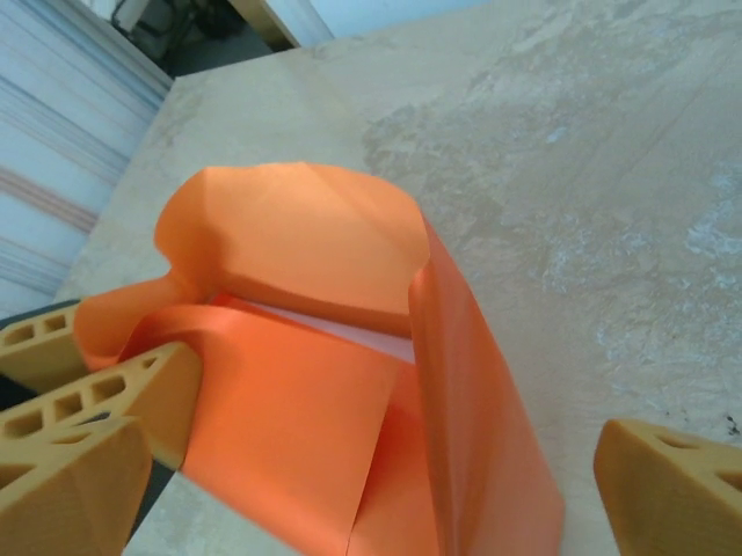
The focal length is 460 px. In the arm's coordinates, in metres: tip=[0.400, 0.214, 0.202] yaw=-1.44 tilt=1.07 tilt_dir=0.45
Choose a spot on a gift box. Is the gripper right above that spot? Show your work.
Gift box: pixel (362, 334)
Spot straight below the gripper: (550, 497)
Error right in the image ≈ -0.028 m
Error up in the image ≈ 0.045 m
Image right, in the arm's axes = (cos(yaw), sin(yaw)) = (cos(-1.44), sin(-1.44)) = (0.130, -0.991)
Image up, in the arm's axes = (-sin(yaw), cos(yaw)) = (0.991, 0.130)
Move = error right * image right + error up * image up = -0.028 * (0.130, -0.991) + 0.045 * (0.991, 0.130) = (0.041, 0.034) m
Goal = tip + move = (0.400, 0.214) + (0.041, 0.034) = (0.441, 0.248) m
Distance to move = sqrt(0.041^2 + 0.034^2) = 0.053 m
Lined up (within 0.02 m)? 0.053 >= 0.02, so no
